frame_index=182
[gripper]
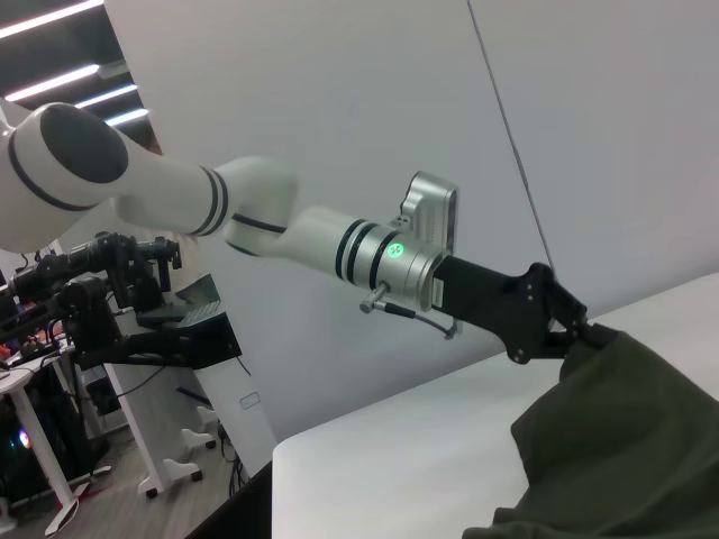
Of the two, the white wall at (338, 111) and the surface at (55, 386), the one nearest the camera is the white wall at (338, 111).
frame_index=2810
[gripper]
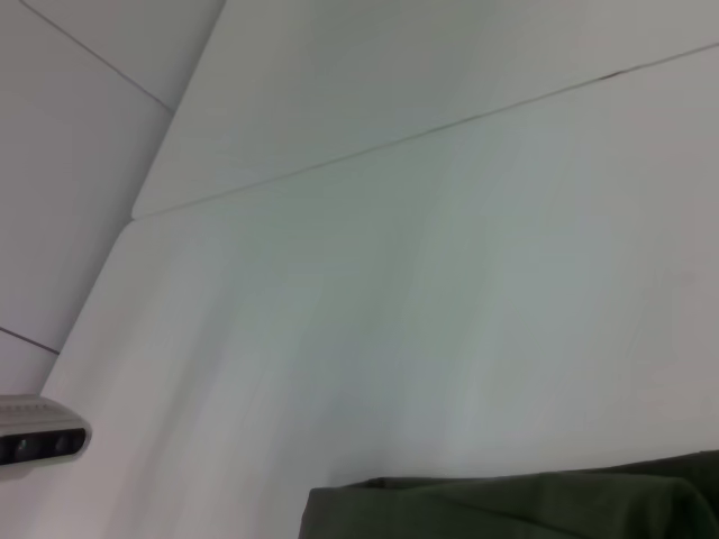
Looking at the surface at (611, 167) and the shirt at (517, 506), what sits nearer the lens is the shirt at (517, 506).
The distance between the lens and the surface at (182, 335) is 672 mm.
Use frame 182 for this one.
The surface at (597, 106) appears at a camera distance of 852 mm.
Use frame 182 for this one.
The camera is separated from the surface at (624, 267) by 876 mm.
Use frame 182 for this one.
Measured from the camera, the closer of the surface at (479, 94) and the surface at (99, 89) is the surface at (479, 94).
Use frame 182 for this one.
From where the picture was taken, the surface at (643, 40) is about 852 mm away.
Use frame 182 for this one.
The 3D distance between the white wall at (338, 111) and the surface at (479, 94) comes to 173 mm.
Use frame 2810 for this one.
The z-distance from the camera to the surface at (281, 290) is 582 mm.
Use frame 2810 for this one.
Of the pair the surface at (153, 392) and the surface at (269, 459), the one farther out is the surface at (153, 392).
